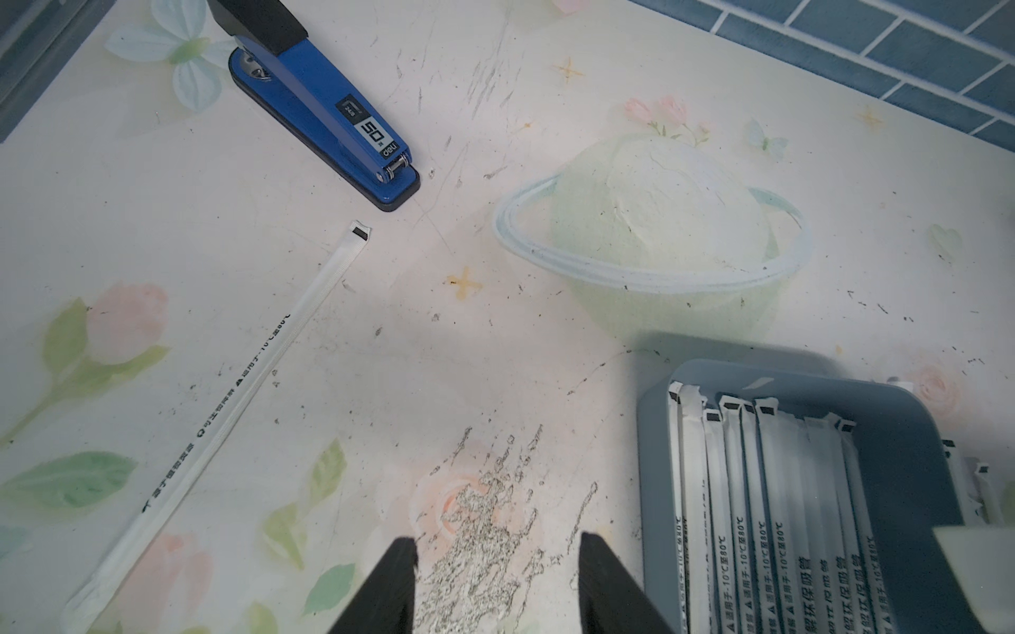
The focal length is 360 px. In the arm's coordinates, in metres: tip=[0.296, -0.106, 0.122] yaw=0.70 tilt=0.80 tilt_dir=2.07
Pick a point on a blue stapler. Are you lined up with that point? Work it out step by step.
Blue stapler: pixel (280, 69)
Going straight down, the gripper lands at: (455, 499)
Error right in the picture: about -0.115 m
Error up in the picture: about 0.227 m
Picture right, in the arm's axes = (cos(yaw), sin(yaw)) = (cos(0.70), sin(0.70)) = (0.765, 0.644)
Picture up, in the arm's axes = (-sin(yaw), cos(yaw)) = (-0.644, 0.765)
Move = error right * picture right + error up * picture up = -0.115 * (0.765, 0.644) + 0.227 * (-0.644, 0.765) = (-0.234, 0.100) m
New position = tip + move = (0.296, -0.106) + (-0.234, 0.100) = (0.062, -0.006) m
Length of the move = sqrt((-0.234)^2 + 0.100^2) = 0.254 m
Lined up (within 0.02 m)? 0.254 >= 0.02, so no
